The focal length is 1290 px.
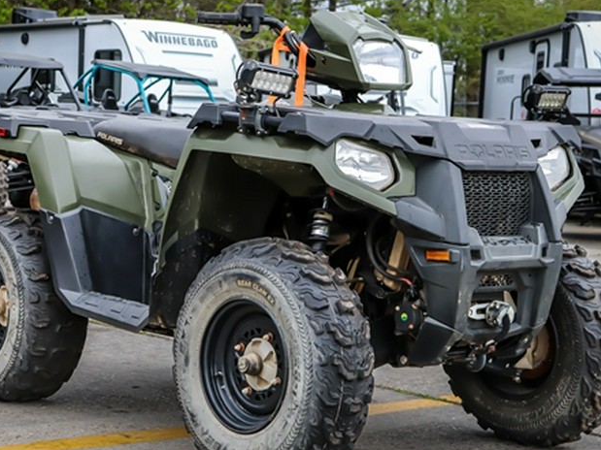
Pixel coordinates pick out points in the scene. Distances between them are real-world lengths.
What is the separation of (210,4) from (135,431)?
27.1m

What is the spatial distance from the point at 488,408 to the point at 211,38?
14.3 m

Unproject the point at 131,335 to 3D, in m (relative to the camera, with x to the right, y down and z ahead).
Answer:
(-1.01, 0.66, 7.66)

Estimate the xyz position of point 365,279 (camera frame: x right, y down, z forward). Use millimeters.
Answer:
(241, 203, 4781)

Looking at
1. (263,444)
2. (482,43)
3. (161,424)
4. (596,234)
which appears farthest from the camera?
(482,43)

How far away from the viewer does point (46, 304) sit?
542cm

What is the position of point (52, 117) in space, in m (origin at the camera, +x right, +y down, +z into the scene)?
(-1.12, -0.49, 5.82)

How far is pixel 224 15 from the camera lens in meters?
5.27

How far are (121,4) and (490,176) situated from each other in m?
28.4

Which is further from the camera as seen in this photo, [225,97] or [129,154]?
[225,97]

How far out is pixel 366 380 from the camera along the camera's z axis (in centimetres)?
421

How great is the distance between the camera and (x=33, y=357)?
540cm

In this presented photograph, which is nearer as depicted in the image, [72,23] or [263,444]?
[263,444]

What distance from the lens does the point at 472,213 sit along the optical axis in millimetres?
4548

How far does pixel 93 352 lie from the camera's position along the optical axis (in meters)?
7.04

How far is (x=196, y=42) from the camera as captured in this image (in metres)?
18.8

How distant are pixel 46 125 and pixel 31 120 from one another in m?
0.07

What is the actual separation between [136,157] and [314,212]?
1147mm

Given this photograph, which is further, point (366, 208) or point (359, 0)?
point (359, 0)

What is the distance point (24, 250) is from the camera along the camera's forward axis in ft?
18.1

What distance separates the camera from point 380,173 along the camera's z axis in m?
4.35

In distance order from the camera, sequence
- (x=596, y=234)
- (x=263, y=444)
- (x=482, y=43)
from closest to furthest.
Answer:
(x=263, y=444) → (x=596, y=234) → (x=482, y=43)

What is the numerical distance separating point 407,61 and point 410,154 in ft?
3.36
